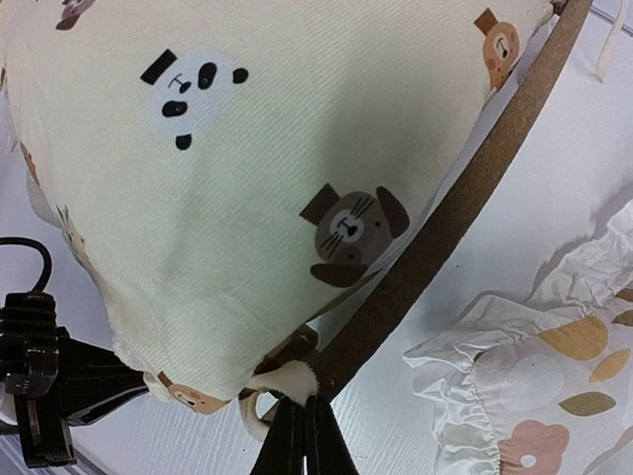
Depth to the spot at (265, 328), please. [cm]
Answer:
9.0 centimeters
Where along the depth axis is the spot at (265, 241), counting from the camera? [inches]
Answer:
3.4 inches
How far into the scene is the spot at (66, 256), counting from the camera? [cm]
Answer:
29.8 centimeters
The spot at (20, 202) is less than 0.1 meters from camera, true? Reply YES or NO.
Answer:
NO
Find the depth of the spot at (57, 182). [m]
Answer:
0.101 meters
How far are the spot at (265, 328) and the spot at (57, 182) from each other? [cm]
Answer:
9.4 centimeters
